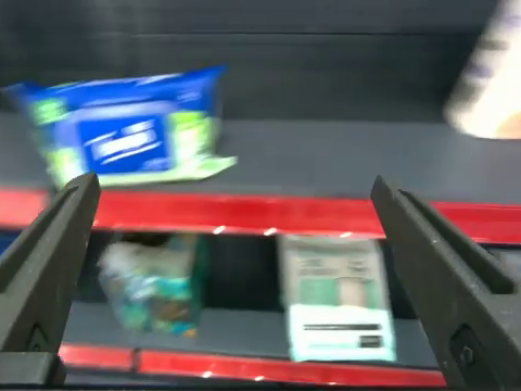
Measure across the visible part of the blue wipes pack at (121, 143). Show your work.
Real span ≈ 10.6 cm
Opposite edges: (116, 79), (125, 183)
Span in the image = √((125 − 116)² + (183 − 79)²) = 104 px
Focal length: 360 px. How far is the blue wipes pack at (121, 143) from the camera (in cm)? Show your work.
Depth = focal length × real span ÷ span in the image = 360 × 10.6 ÷ 104 = 36.7 cm
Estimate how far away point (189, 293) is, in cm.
59.3
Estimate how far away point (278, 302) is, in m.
0.720
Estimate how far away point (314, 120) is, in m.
0.449
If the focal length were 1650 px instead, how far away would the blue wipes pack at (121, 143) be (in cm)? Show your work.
Depth = focal length × real span ÷ span in the image = 1650 × 10.6 ÷ 104 = 168.2 cm
